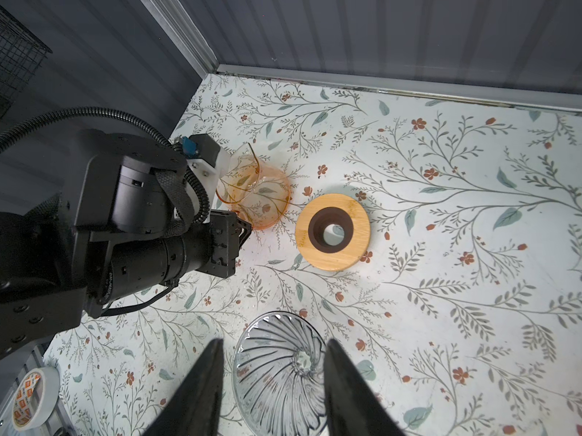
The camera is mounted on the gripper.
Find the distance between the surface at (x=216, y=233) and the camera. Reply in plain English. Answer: The surface at (x=216, y=233) lies at roughly 26.2 cm from the camera.
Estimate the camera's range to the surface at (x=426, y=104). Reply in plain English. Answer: The surface at (x=426, y=104) lies at roughly 36.6 cm from the camera.
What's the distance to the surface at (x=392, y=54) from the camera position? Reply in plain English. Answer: In this image, the depth of the surface at (x=392, y=54) is roughly 38.8 cm.
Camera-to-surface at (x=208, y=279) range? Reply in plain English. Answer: The surface at (x=208, y=279) is at a depth of 40.5 cm.
